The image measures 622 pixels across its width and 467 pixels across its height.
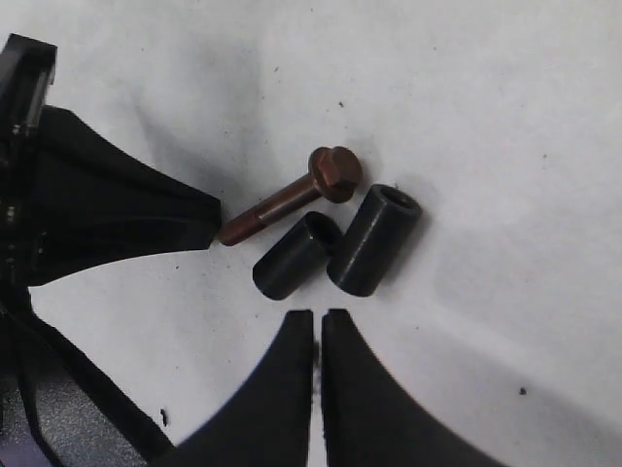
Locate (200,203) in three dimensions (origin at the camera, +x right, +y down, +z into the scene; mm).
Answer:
(-45, -3, 184)

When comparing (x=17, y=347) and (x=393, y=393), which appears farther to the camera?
(x=17, y=347)

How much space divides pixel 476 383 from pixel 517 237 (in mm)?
46

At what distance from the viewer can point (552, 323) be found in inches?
5.19

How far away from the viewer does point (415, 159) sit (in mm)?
153

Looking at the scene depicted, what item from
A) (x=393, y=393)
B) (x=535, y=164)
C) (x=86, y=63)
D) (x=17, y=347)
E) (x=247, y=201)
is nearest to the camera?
(x=393, y=393)

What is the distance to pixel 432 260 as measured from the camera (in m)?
0.15

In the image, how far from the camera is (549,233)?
0.13 metres

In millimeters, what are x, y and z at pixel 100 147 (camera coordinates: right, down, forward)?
(-68, -20, 152)

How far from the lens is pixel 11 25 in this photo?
313 millimetres

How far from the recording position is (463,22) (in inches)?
5.58

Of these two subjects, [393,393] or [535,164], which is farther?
[535,164]

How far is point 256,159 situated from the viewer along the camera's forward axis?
194 mm

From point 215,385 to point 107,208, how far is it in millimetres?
103

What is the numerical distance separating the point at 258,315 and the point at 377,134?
9.0 cm

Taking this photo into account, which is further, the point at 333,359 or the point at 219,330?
the point at 219,330

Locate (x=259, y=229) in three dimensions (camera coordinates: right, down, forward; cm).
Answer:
(-2.3, 0.7, 18.7)

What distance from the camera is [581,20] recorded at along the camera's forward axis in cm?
12.4

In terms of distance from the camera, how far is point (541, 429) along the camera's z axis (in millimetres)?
135

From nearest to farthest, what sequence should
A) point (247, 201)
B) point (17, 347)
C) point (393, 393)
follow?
1. point (393, 393)
2. point (247, 201)
3. point (17, 347)

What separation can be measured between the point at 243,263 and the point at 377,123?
84 millimetres

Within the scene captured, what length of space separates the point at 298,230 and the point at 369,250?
31 mm

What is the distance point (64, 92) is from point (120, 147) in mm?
63
